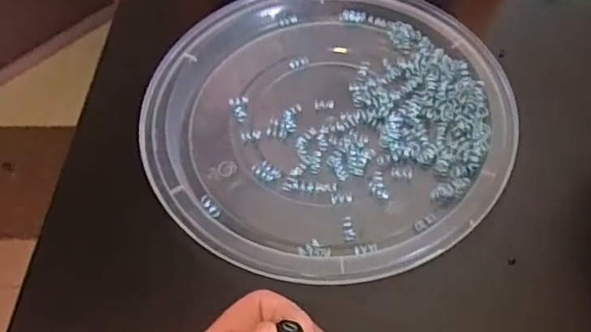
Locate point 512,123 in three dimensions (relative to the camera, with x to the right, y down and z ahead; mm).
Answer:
(139, -27, 371)

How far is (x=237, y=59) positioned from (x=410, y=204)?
0.545ft

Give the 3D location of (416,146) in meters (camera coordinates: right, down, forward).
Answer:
(0.078, -0.012, 0.377)

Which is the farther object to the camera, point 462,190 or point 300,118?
point 300,118

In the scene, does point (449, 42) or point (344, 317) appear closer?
point (344, 317)

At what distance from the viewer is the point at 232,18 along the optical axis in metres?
0.446

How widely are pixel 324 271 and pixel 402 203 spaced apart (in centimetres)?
6.8

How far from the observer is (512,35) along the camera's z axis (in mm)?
478

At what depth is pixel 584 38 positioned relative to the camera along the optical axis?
46.6 centimetres

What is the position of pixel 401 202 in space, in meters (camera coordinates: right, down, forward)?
(0.066, 0.023, 0.363)

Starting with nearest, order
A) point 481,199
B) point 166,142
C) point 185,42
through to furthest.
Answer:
point 481,199, point 166,142, point 185,42

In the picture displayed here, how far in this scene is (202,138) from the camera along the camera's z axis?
1.309 feet

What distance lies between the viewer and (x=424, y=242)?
338mm

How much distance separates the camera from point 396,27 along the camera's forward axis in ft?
1.429

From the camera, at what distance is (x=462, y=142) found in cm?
37.4

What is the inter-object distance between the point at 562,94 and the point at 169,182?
1.048 ft

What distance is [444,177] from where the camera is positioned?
365 millimetres

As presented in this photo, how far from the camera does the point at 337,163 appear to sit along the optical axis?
0.376 metres

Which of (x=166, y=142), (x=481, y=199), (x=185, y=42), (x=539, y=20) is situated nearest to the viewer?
(x=481, y=199)

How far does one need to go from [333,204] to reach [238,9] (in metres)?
0.178

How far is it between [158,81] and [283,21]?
4.11 inches

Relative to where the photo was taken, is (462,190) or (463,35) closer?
(462,190)

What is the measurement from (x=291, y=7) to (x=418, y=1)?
0.312 feet
